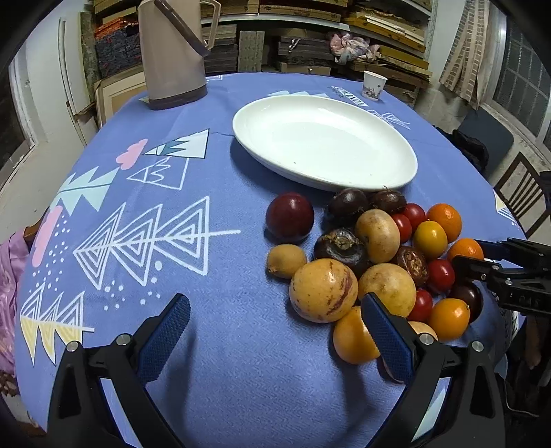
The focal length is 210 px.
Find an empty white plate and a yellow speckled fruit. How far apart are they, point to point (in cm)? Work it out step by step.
Empty white plate: at (324, 141), depth ≈ 28.0 cm
Yellow speckled fruit: at (322, 291), depth ≈ 11.7 cm
Difference in the image plane ≈ 17.2 cm
Depth difference = 28.0 - 11.7 = 16.3 cm
Straight-line distance = sqrt(difference in the image plane^2 + depth difference^2) = sqrt(17.2^2 + 16.3^2) = 23.7 cm
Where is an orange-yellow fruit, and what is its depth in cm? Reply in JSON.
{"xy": [351, 339], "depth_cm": 11.2}
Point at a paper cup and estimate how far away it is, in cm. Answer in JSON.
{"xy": [374, 84], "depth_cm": 44.7}
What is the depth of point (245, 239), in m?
0.182
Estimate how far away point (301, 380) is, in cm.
11.6
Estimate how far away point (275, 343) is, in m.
0.132
